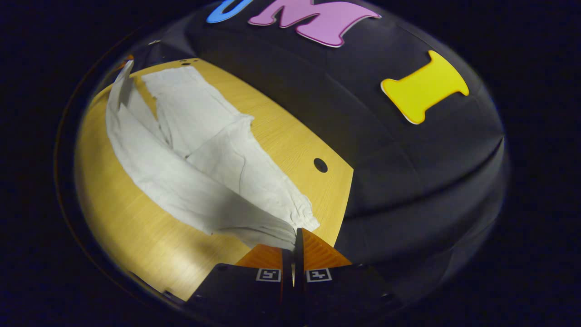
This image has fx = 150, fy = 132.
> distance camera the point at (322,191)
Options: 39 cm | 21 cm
39 cm
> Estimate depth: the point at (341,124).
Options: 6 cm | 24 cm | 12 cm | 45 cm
45 cm
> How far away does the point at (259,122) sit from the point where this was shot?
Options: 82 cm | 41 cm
41 cm
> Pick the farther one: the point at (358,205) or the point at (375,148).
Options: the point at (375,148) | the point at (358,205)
the point at (358,205)
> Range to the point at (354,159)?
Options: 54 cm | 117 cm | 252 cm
54 cm
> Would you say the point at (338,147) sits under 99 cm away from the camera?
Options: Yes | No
Yes
